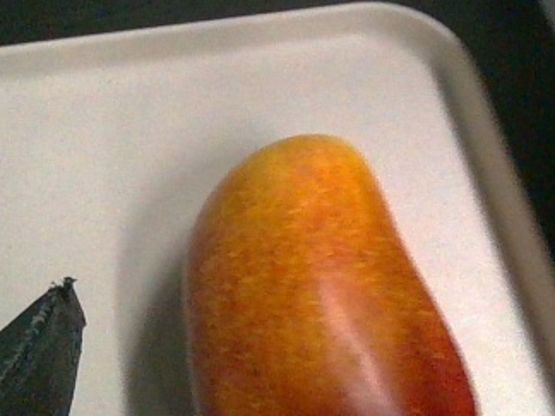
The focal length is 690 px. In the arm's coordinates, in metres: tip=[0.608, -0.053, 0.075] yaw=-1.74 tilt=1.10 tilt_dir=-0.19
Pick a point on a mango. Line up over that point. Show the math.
Mango: at (326, 365)
Where the gripper would land: (341, 376)
Error right in the picture ≈ -0.002 m
Error up in the picture ≈ 0.002 m
Picture right, in the arm's axes = (cos(yaw), sin(yaw)) = (cos(-1.74), sin(-1.74)) = (-0.168, -0.986)
Picture up, in the arm's axes = (-sin(yaw), cos(yaw)) = (0.986, -0.168)
Move = error right × picture right + error up × picture up = -0.002 × (-0.168, -0.986) + 0.002 × (0.986, -0.168) = (0.002, 0.002) m
Goal = tip + move = (0.608, -0.053) + (0.002, 0.002) = (0.610, -0.051) m
Length of the move = √(0.002² + 0.002²) = 0.003 m
Lined up to begin with (within 0.02 m)? 0.003 < 0.02, so yes
